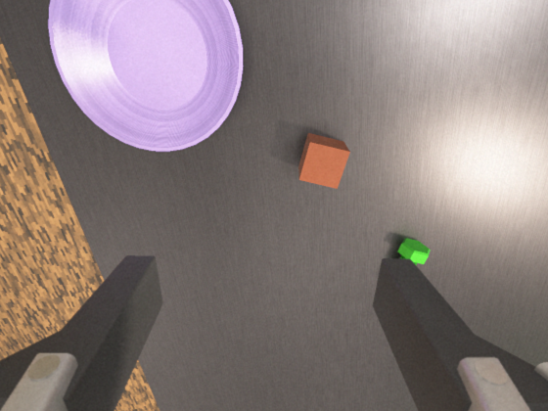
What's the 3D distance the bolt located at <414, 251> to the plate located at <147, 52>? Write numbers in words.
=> Twenty-nine centimetres.
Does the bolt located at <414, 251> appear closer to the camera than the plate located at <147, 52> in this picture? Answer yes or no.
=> No.
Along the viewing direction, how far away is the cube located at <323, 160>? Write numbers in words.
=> Twenty-four centimetres.
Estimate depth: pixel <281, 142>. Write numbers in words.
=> Twenty-seven centimetres.
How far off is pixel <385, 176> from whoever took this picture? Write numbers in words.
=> Twenty-eight centimetres.
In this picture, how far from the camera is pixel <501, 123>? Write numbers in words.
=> Twenty-five centimetres.
